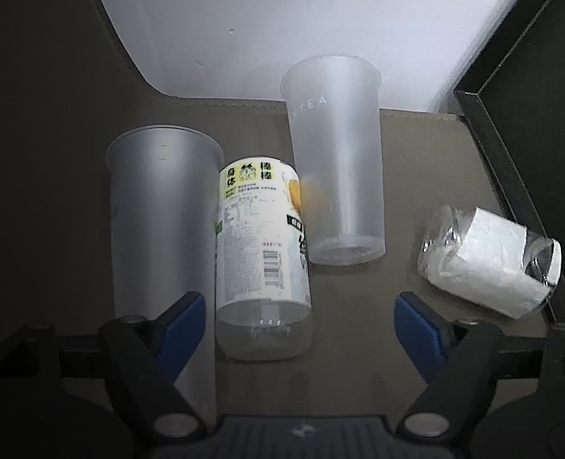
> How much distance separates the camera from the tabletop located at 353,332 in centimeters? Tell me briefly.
Somewhere near 29.8 cm.
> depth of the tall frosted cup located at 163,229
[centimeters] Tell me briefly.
Somewhere near 25.1 cm.
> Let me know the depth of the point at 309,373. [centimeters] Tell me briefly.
Depth: 28.0 cm.
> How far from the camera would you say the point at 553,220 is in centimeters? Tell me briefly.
Around 33.5 cm.
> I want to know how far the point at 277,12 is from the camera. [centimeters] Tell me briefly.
Depth: 35.5 cm.
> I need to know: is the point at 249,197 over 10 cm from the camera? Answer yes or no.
Yes.
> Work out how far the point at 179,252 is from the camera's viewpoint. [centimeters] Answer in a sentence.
I'd estimate 25.2 cm.
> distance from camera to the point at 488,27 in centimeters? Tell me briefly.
Roughly 35.5 cm from the viewpoint.
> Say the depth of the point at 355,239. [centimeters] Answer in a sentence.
The camera is 28.4 cm from the point at 355,239.
